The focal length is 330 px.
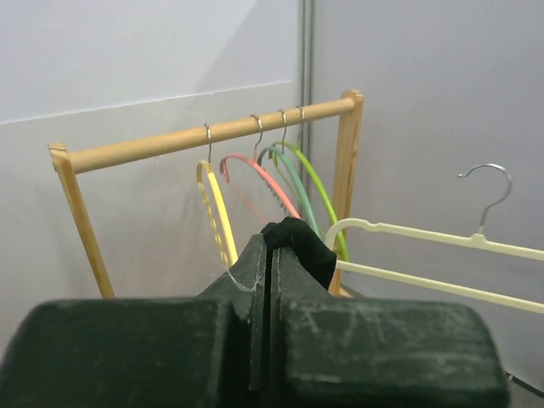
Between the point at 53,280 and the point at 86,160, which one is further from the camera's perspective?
the point at 53,280

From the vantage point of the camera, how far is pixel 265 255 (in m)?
0.118

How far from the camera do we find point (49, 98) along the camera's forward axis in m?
0.549

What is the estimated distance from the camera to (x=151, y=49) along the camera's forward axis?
0.635m

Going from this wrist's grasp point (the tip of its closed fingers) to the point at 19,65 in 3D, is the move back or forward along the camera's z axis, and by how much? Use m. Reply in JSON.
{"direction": "forward", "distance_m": 0.360}

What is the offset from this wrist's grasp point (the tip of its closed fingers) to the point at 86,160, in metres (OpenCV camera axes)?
(-0.226, -0.073, 0.257)

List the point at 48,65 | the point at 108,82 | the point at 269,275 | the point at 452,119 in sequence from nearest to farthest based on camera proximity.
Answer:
the point at 269,275, the point at 48,65, the point at 108,82, the point at 452,119

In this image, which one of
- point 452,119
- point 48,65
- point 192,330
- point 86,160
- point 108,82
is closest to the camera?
point 192,330

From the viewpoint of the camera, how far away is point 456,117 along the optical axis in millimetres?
690

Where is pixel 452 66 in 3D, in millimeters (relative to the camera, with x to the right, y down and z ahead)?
(362, -279, 662)

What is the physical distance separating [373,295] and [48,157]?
35.54 inches

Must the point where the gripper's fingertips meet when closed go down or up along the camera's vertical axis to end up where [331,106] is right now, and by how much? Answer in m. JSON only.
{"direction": "up", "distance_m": 0.202}

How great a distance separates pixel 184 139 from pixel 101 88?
0.252 m

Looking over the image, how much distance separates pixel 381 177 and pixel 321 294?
0.841m

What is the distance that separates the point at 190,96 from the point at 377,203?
21.65 inches

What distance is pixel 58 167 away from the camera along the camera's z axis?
0.382 meters

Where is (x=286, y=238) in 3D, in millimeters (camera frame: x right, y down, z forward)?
(5, 13, 128)

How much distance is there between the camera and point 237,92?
2.608 feet

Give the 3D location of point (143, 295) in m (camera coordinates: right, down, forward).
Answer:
(-0.308, 0.214, 0.790)

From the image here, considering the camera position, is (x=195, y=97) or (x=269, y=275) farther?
(x=195, y=97)

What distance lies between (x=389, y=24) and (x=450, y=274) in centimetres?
60.4

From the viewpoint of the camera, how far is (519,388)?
0.725m

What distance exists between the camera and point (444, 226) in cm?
79.0

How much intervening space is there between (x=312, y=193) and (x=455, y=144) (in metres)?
0.450

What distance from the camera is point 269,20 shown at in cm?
79.4

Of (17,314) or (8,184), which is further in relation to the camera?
(17,314)

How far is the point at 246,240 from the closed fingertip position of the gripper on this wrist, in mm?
841
